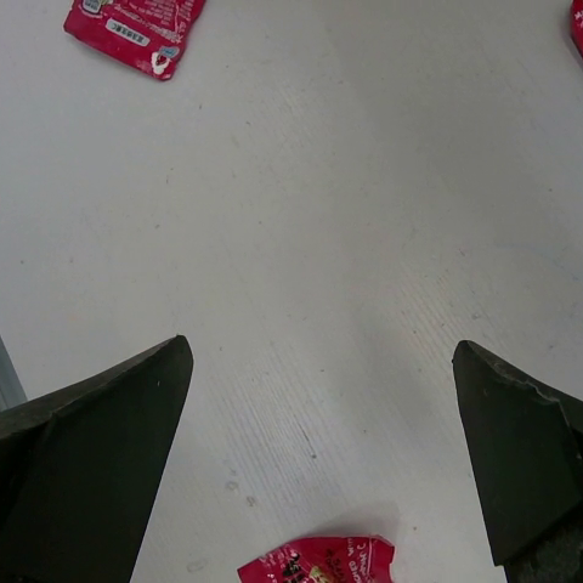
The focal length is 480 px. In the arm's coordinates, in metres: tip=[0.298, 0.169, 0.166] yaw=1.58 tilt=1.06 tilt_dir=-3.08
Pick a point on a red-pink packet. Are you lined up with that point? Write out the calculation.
Red-pink packet: at (321, 559)
Spot straight below the gripper: (354, 366)
Offset right in the image ≈ -0.019 m
Offset up in the image ≈ -0.113 m
Image right, in the arm's axes = (cos(yaw), sin(yaw)) = (cos(1.58), sin(1.58)) = (-0.009, 1.000)
Image up, in the arm's axes = (-sin(yaw), cos(yaw)) = (-1.000, -0.009)
Move = offset right × image right + offset up × image up = -0.019 × (-0.009, 1.000) + (-0.113) × (-1.000, -0.009) = (0.113, -0.018) m
Target = tip + move = (0.298, 0.169) + (0.113, -0.018) = (0.411, 0.151) m
Length of the move = √(0.113² + (-0.018)²) = 0.114 m
Lined up (within 0.02 m)? 0.114 ≥ 0.02, so no
